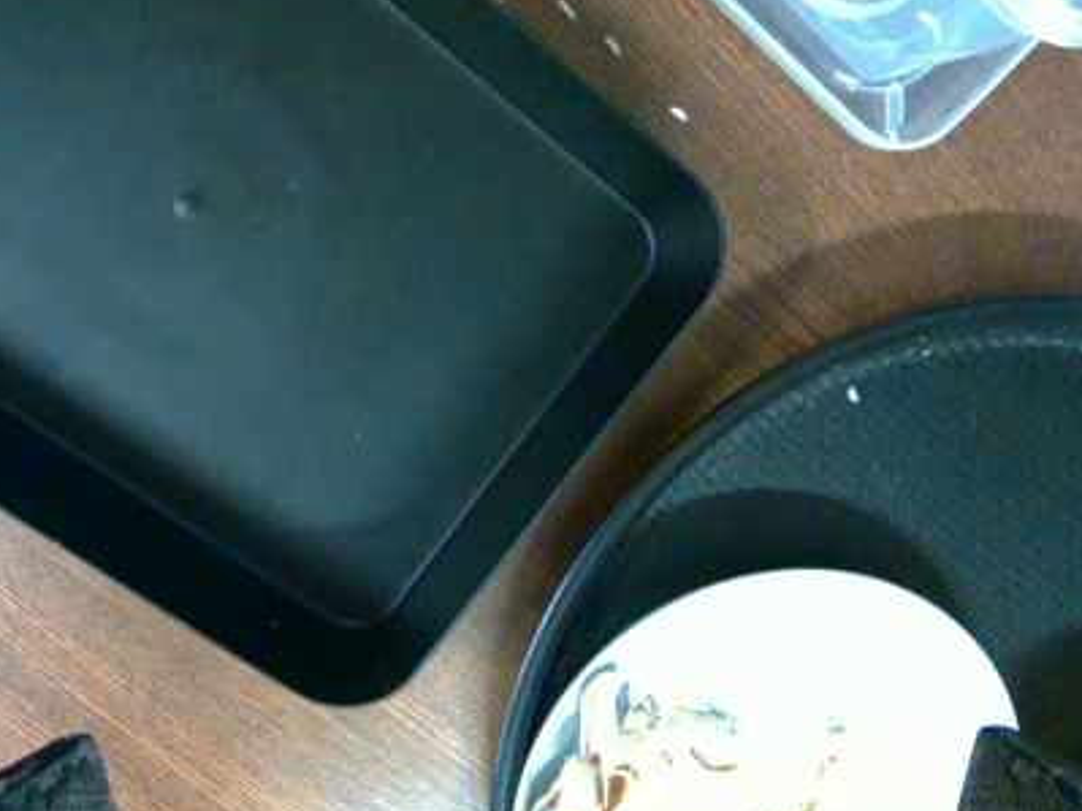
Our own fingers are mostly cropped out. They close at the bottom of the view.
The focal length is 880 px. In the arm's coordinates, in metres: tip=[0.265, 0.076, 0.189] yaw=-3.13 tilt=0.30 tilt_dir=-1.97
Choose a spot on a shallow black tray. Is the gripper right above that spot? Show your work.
Shallow black tray: at (250, 267)
Spot straight below the gripper: (470, 459)
Gap right in the image ≈ -0.067 m
Gap up in the image ≈ 0.061 m
Image right, in the arm's axes = (cos(yaw), sin(yaw)) = (cos(-3.13), sin(-3.13)) = (-1.000, -0.012)
Image up, in the arm's axes = (-sin(yaw), cos(yaw)) = (0.012, -1.000)
Move = gap right · image right + gap up · image up = -0.067 · (-1.000, -0.012) + 0.061 · (0.012, -1.000) = (0.068, -0.060) m
New position = tip + move = (0.265, 0.076) + (0.068, -0.060) = (0.333, 0.016) m
Distance to move = √(0.068² + (-0.060)²) = 0.091 m
Lined up (within 0.02 m)? 0.091 ≥ 0.02, so no
